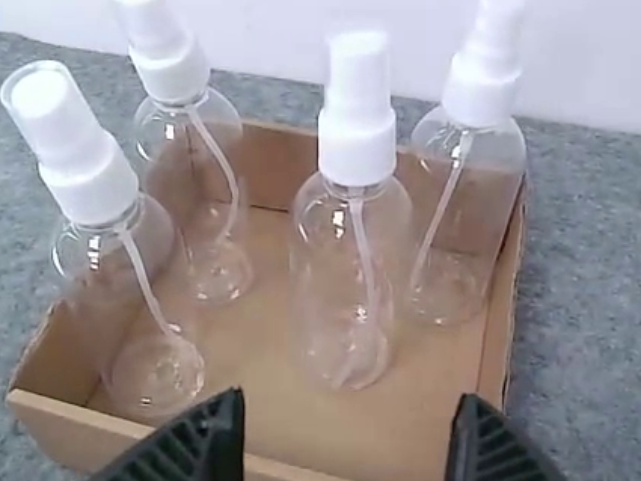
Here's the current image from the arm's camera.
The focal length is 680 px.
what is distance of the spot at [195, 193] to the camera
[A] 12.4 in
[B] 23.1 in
A
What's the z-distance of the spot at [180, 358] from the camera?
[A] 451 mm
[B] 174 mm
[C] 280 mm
C
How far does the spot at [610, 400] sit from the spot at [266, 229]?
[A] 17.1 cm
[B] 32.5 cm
A
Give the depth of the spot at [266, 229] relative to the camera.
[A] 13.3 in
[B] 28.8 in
A
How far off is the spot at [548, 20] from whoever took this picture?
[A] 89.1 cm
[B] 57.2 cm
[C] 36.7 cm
C
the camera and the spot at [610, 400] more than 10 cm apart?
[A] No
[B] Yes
B
